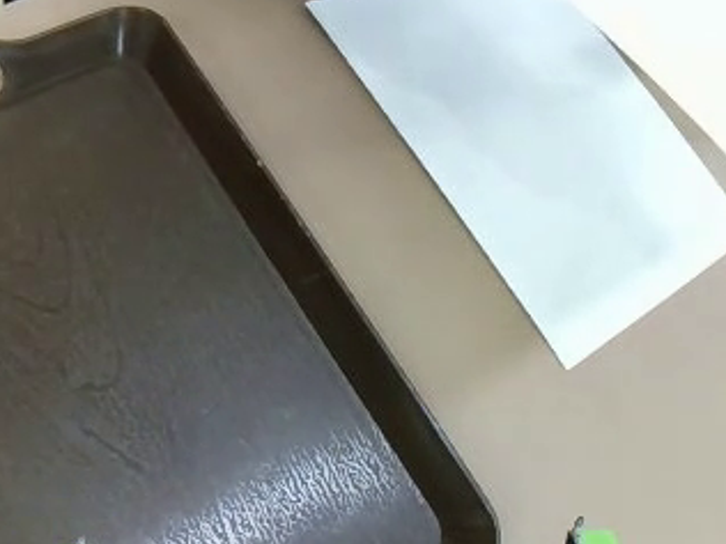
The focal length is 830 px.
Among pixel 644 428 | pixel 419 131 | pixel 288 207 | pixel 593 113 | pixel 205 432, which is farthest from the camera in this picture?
pixel 593 113

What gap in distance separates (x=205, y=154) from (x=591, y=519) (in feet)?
1.010

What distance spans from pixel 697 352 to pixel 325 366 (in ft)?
0.842

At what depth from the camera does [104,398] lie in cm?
40.4

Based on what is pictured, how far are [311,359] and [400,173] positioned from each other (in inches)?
5.46

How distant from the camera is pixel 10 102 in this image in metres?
0.455

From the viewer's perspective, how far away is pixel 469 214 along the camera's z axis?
51.4cm

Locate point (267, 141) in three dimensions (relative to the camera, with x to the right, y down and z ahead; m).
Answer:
(-0.057, -0.079, 0.496)

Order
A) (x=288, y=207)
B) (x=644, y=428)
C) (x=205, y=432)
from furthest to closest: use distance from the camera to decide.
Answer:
(x=644, y=428)
(x=288, y=207)
(x=205, y=432)

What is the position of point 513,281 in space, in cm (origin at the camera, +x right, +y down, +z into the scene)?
(9.2, 0.5, 50.4)

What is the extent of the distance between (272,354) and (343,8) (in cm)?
25.8

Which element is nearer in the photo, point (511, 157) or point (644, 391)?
point (644, 391)

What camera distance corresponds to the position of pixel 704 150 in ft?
1.972

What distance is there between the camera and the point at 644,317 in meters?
0.522

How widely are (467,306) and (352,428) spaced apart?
107 mm

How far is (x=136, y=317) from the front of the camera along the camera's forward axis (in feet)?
1.396

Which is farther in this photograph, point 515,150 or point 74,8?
point 515,150

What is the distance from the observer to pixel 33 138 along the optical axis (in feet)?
1.478

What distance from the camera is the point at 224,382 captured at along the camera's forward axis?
42.5cm

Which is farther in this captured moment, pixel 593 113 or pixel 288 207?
pixel 593 113

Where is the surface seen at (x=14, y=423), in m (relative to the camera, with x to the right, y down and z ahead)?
(-0.173, 0.075, 0.386)

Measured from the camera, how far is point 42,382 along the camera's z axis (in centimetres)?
39.8

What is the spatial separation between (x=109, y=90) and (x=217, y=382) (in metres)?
0.191
